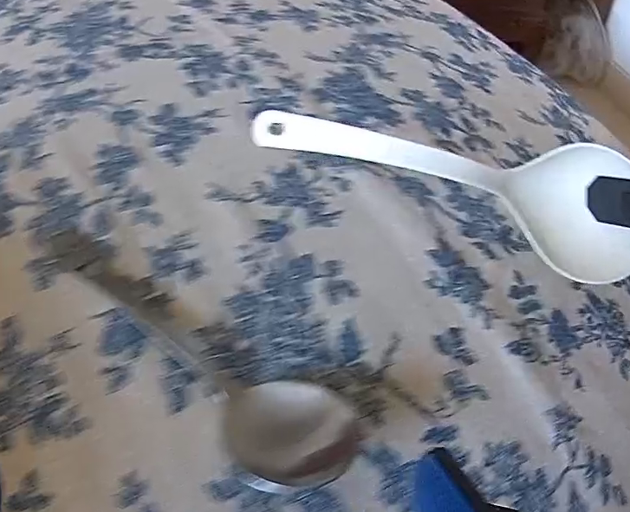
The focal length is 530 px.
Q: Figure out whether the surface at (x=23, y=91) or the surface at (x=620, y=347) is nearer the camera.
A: surface at (x=620, y=347)
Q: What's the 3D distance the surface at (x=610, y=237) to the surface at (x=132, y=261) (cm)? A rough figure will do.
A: 21
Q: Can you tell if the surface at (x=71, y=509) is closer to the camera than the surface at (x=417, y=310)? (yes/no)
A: Yes
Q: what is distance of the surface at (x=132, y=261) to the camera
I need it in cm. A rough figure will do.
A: 22
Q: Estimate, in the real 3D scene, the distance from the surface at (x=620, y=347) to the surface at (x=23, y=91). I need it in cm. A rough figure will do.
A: 38
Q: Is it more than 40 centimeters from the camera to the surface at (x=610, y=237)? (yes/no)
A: No
